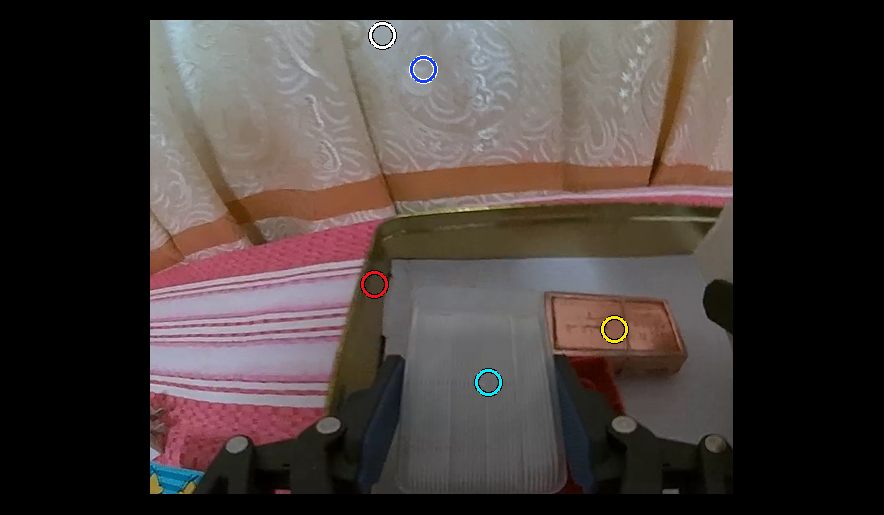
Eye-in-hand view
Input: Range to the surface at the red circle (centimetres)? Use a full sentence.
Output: The surface at the red circle is at a depth of 16.4 centimeters.
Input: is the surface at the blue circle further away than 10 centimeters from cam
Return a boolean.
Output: True
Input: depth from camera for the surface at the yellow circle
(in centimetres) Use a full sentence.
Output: Along the camera's viewing axis, the surface at the yellow circle is 13.8 centimeters out.
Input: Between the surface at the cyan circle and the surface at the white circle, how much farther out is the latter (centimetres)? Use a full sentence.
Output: Along the viewing axis, the surface at the white circle lies beyond the surface at the cyan circle by 9.5 centimeters.
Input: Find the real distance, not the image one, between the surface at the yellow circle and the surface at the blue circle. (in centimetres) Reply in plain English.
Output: Straight-line distance, the surface at the yellow circle to the surface at the blue circle: 21.3 centimeters.
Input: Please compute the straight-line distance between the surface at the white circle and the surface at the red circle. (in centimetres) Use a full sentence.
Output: The actual distance between the surface at the white circle and the surface at the red circle is close to 18.1 centimeters.
